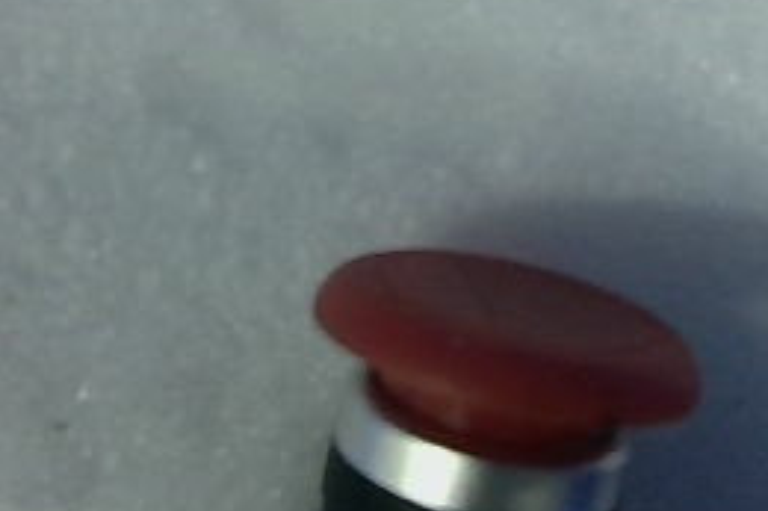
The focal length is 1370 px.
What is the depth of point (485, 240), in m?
0.155
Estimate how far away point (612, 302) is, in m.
0.151
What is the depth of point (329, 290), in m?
0.139
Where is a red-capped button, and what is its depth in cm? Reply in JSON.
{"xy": [503, 358], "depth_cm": 13.1}
